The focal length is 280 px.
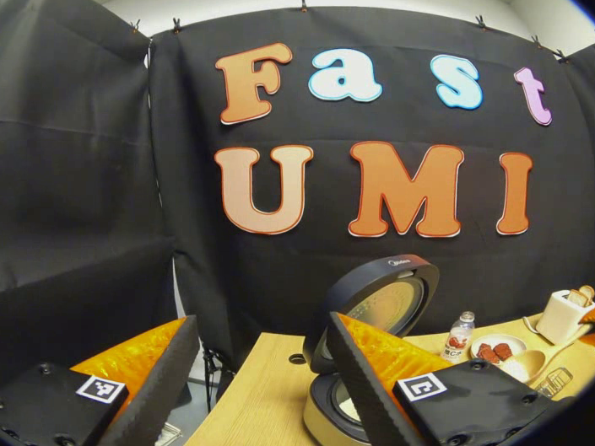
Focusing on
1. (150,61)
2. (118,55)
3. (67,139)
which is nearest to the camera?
(67,139)

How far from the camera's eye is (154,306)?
0.76m

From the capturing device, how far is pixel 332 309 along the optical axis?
0.999 feet

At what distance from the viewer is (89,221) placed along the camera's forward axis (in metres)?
0.54

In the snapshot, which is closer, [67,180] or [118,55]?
[67,180]

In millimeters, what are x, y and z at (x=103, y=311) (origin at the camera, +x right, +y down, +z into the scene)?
(-491, 279, 535)

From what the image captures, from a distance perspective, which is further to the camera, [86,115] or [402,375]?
[86,115]

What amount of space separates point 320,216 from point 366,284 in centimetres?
49.4

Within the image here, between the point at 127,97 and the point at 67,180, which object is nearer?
the point at 67,180

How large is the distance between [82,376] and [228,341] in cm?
108.2

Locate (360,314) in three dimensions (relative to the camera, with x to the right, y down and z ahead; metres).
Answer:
(0.093, 0.148, 0.360)

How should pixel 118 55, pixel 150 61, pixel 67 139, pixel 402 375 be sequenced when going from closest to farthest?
1. pixel 402 375
2. pixel 67 139
3. pixel 118 55
4. pixel 150 61

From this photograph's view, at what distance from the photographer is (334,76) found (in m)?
0.72

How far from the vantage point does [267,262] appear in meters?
0.85

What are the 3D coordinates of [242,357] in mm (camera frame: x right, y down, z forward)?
(-218, 686, 1044)

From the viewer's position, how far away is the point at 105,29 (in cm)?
49.3

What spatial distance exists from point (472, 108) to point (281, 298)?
38.18 inches

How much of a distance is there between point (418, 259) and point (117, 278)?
27.91 inches

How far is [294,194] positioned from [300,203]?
0.04 meters

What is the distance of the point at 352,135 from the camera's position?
0.74m

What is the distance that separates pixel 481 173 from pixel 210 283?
1.03 metres

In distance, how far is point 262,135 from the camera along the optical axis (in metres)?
0.77

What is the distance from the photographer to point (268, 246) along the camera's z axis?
837 millimetres
